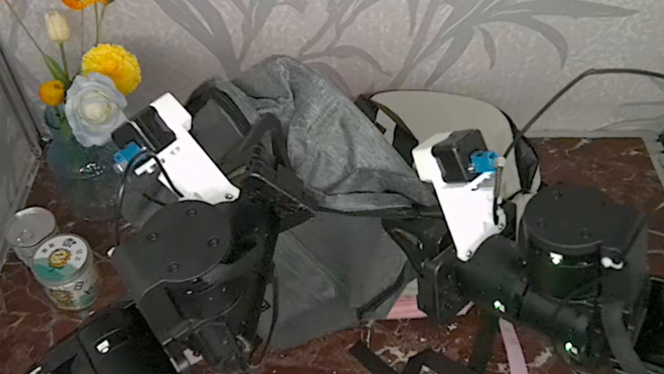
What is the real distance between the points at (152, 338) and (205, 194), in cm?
12.2
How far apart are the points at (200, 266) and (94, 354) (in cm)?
11.6
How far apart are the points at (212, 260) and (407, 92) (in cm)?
86.6
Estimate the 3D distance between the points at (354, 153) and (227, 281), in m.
0.200
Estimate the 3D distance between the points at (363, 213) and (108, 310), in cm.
21.1
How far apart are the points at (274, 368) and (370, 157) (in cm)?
49.6
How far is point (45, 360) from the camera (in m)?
0.436
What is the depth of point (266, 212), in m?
0.508
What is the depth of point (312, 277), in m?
0.733
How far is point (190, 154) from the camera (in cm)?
48.3
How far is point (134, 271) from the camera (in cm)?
38.0
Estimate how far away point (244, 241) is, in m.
0.475
